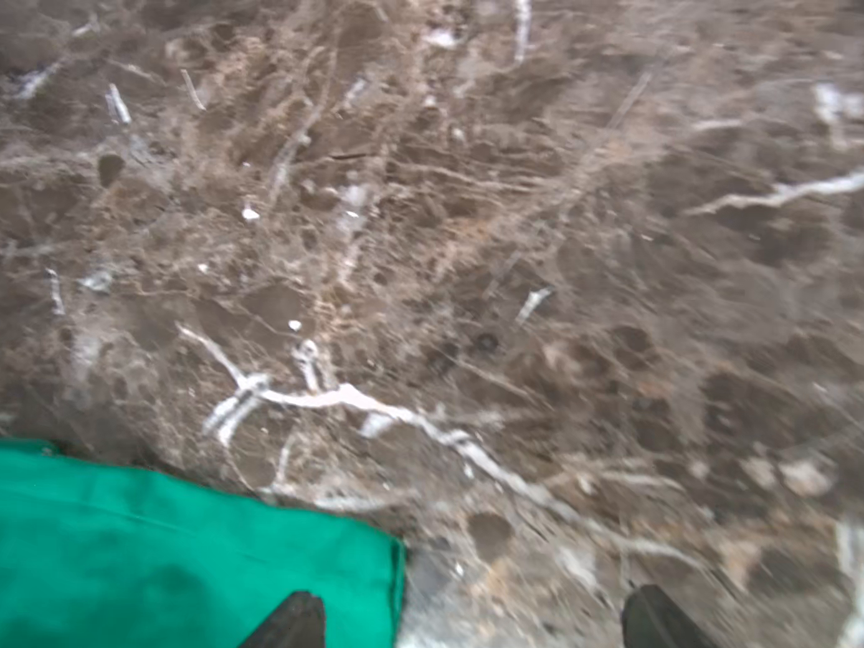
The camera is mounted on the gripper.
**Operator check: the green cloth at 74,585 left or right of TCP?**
left

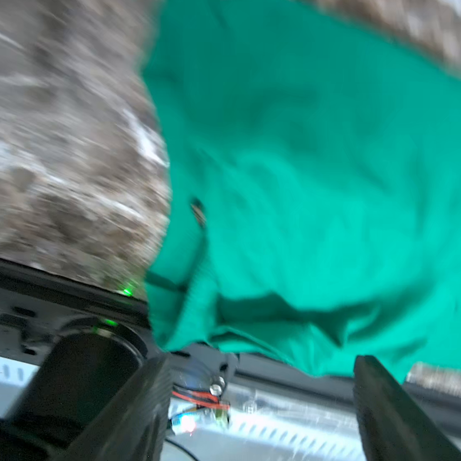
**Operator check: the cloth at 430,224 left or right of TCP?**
right

